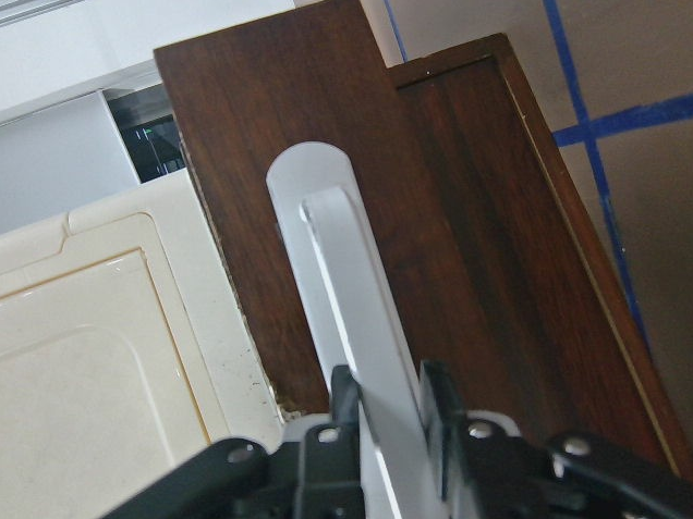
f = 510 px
Where along the depth axis is the spot at (x=651, y=167), counting from the camera (meters)?
Answer: 0.235 meters
Could you estimate how far the spot at (x=97, y=361) is from the camera (meters)?
Answer: 0.281 meters
Estimate the camera's range to the spot at (x=404, y=369). Use meters.
Answer: 0.142 meters
camera to the spot at (x=12, y=368) distance pls
Use meters.
Answer: 0.275 meters
Need to know the nearer one: the spot at (x=669, y=456) or the spot at (x=498, y=487).
Answer: the spot at (x=498, y=487)
Report the depth value at the spot at (x=496, y=223). Use meters.
Answer: 0.293 meters
How far are the spot at (x=669, y=456) and the spot at (x=97, y=361) from each other (meters)?
Answer: 0.322 meters
